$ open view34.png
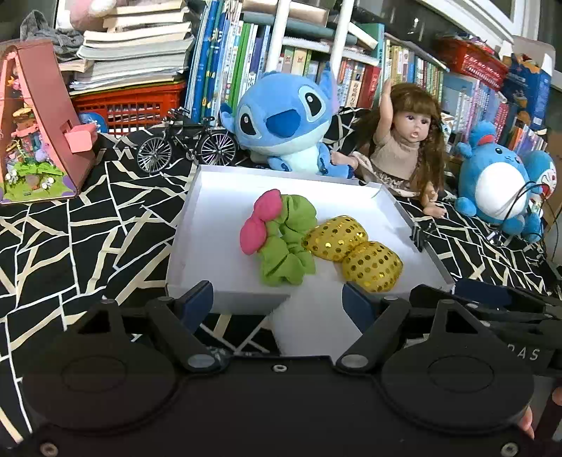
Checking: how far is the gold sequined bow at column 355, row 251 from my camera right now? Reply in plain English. Close to 27.4 cm.
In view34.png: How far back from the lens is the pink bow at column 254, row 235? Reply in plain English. The depth is 25.5 cm.
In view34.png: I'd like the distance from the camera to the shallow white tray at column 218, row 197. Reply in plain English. It's roughly 35.8 cm from the lens.
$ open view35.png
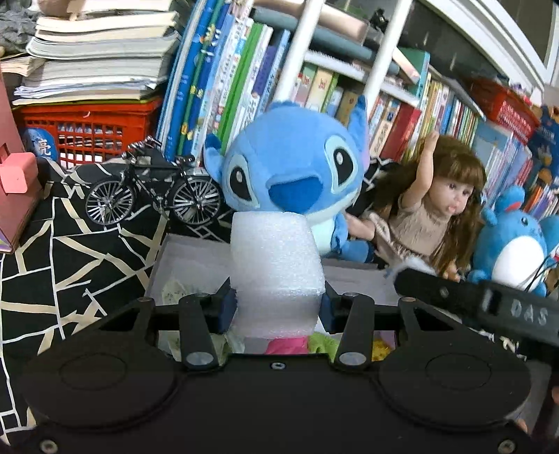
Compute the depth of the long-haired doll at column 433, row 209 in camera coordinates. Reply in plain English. Its depth is about 33.6 cm.
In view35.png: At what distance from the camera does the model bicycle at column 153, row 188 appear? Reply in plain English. Close to 29.3 cm.
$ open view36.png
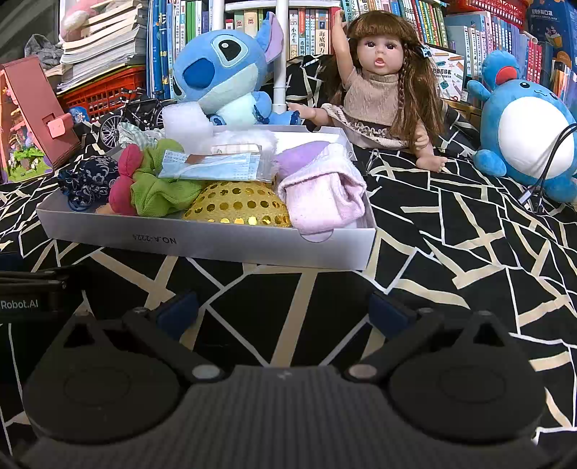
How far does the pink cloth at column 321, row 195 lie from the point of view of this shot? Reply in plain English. Its depth is about 18.3 cm.
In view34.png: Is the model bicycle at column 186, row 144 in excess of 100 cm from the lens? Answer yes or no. no
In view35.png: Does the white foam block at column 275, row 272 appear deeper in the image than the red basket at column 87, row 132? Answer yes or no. no
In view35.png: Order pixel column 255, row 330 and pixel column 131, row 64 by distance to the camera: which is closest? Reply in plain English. I'd say pixel column 255, row 330.
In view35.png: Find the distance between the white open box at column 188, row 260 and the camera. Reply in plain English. 25.5 cm, roughly.
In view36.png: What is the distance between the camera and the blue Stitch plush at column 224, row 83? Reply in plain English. It's 31.0 cm away.
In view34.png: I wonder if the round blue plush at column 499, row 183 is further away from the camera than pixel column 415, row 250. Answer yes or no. yes
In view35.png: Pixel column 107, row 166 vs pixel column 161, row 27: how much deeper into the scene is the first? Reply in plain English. It's 5.5 cm deeper.
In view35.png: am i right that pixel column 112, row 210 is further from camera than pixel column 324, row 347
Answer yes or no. yes
